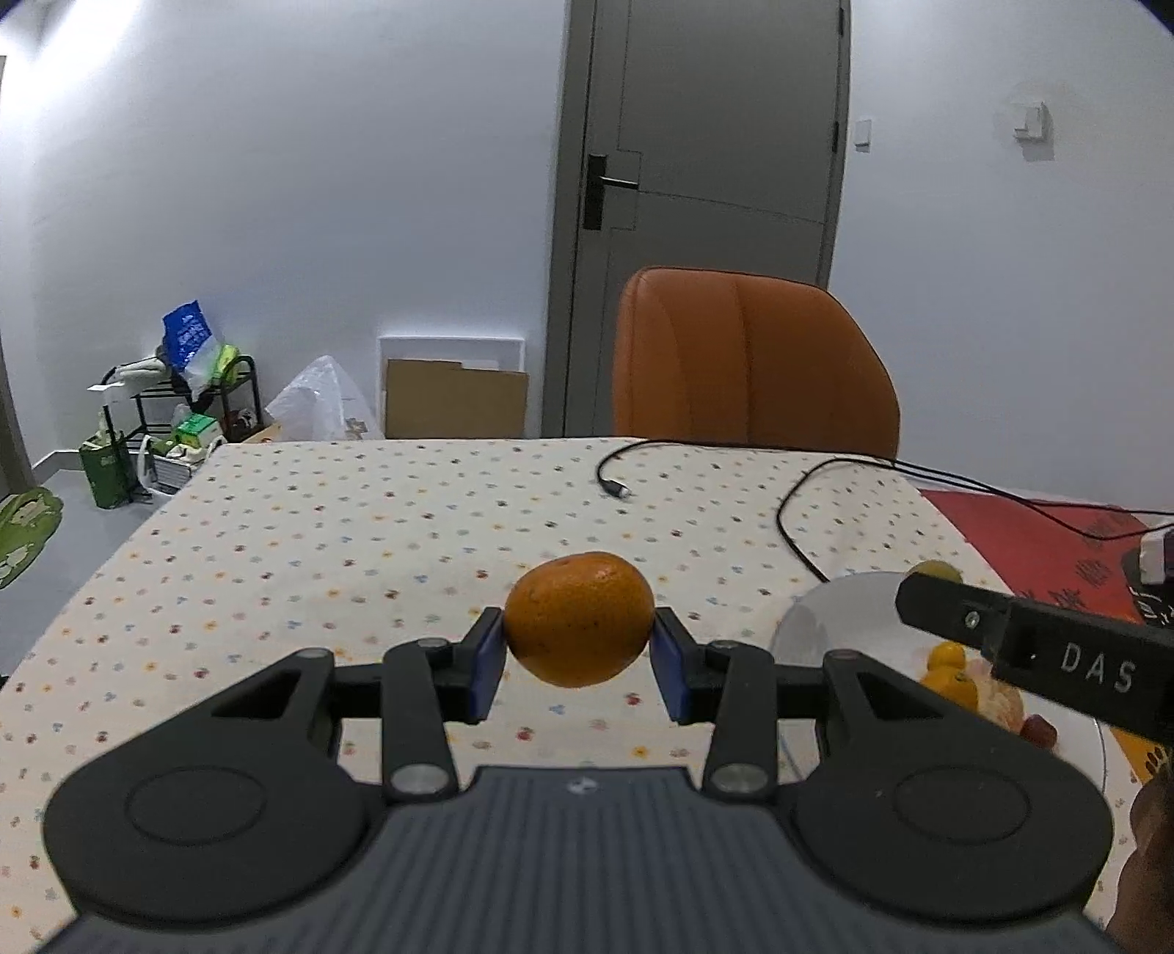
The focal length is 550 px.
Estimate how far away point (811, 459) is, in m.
0.517
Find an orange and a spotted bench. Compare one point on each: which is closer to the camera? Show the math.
Orange: pixel (580, 618), depth ≈ 13.3 cm
Spotted bench: pixel (309, 544), depth ≈ 34.4 cm
Comparison: 13.3 < 34.4
Closer: orange
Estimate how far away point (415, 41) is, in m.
1.155
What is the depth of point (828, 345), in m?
0.691
